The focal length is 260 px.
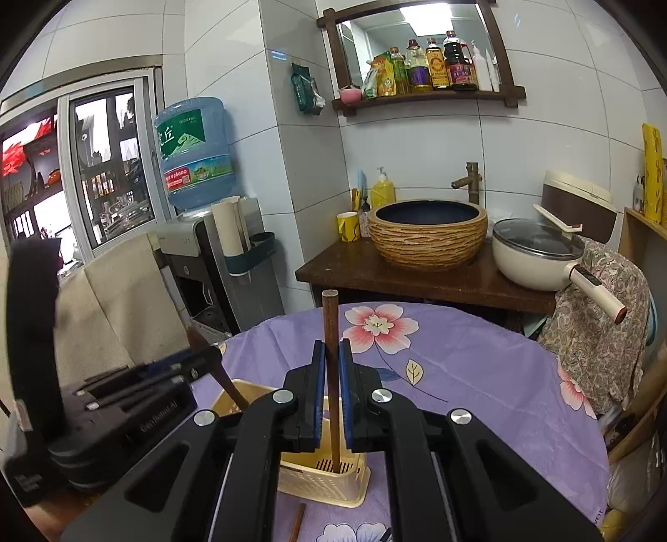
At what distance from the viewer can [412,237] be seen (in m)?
0.63

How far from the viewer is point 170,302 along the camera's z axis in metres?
0.92

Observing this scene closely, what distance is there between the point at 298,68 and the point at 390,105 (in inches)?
15.55

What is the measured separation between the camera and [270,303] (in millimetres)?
1012

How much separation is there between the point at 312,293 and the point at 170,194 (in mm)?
643

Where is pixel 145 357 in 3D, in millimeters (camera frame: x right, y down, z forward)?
(-777, 316, 817)

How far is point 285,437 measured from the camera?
0.209ft

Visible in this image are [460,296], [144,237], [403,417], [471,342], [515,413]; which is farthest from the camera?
[144,237]

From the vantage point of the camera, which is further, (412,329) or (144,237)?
(144,237)

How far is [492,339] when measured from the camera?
40.2 centimetres

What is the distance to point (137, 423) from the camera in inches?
2.56

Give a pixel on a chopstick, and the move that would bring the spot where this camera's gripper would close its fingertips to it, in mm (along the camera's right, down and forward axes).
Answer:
(331, 333), offset (-2, -13, -15)

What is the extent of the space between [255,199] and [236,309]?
397 mm

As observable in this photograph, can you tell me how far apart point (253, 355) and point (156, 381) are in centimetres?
40.8

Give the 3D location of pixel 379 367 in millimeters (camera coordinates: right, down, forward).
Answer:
(80, 147, 415)

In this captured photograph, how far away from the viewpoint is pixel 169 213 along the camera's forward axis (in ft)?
2.94

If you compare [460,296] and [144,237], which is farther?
[144,237]

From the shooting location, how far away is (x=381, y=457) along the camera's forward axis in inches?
10.64
